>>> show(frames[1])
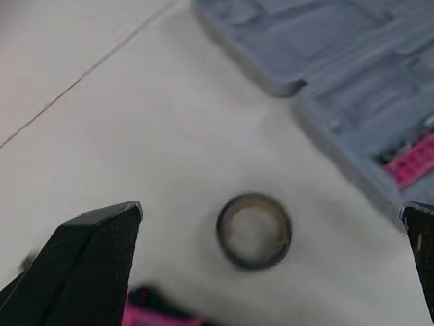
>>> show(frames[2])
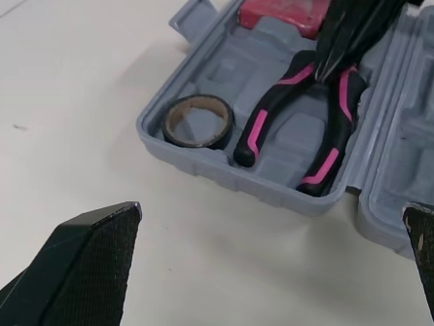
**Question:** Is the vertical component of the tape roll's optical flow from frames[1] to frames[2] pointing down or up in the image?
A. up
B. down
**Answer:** A.

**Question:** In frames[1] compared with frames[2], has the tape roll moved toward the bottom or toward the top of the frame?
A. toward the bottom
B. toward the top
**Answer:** A.

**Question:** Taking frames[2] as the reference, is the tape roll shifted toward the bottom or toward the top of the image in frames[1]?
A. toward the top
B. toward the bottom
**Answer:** B.

